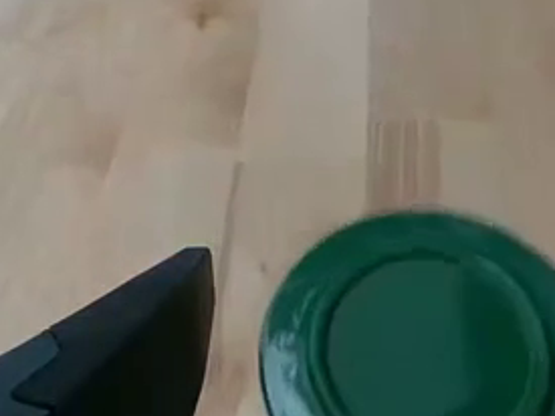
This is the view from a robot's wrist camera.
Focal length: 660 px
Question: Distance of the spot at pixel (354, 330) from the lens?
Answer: 3.4 in.

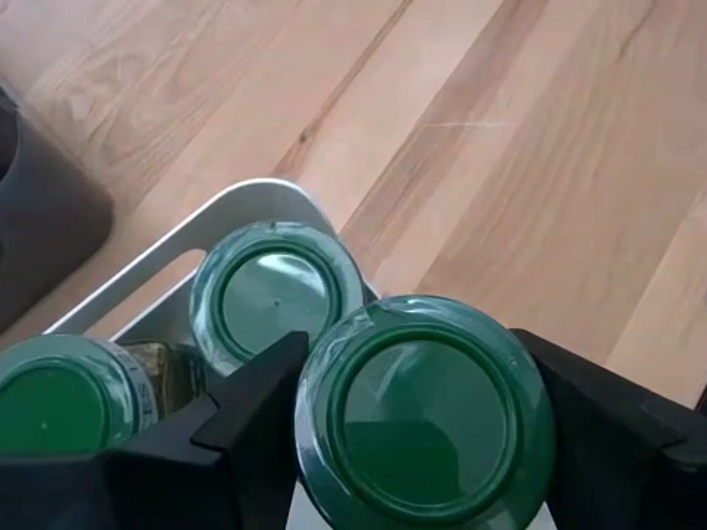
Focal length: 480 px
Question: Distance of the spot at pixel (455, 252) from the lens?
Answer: 9.4 in.

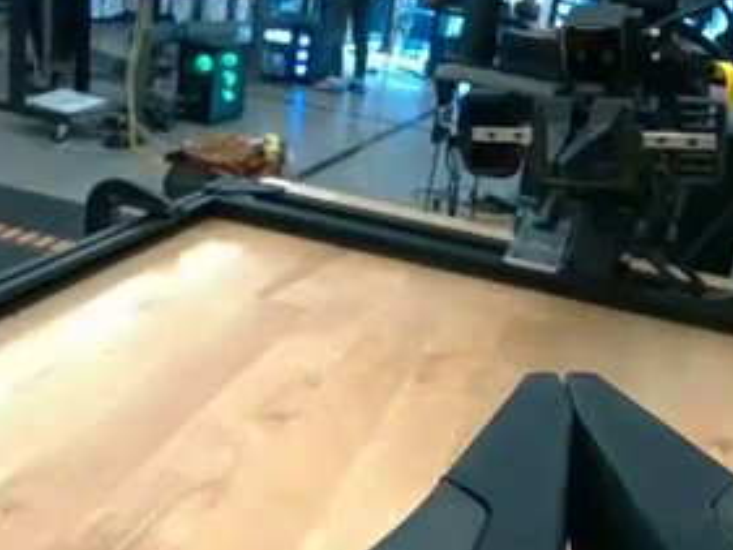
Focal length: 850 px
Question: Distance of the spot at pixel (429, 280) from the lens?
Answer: 29.4 in.

